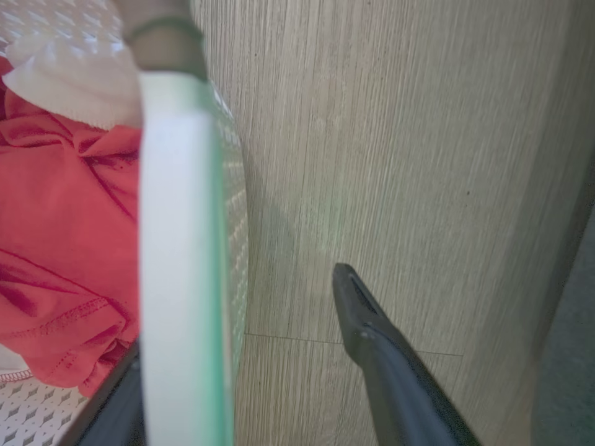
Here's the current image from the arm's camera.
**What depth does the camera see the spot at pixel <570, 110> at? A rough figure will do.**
20 cm or so.

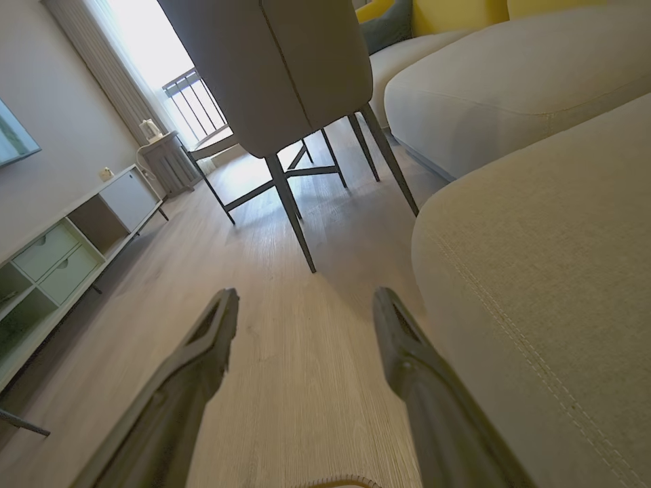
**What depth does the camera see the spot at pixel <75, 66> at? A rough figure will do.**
315 cm or so.

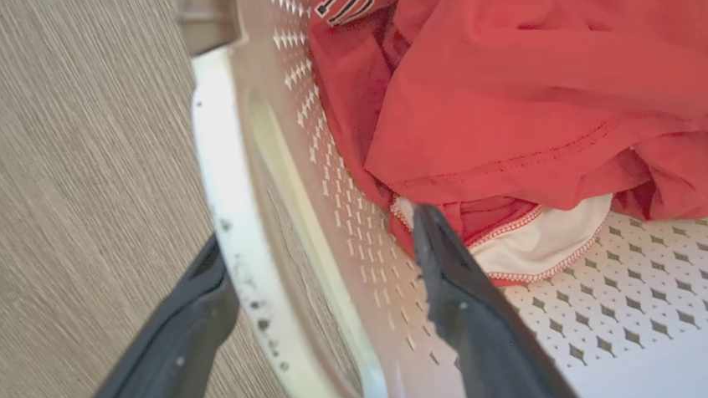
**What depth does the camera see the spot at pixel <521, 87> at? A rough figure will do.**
13 cm or so.

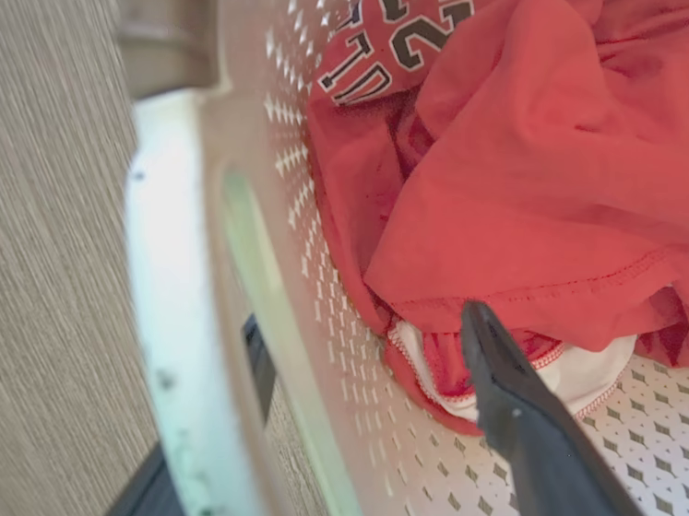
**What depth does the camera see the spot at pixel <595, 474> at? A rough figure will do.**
6 cm or so.

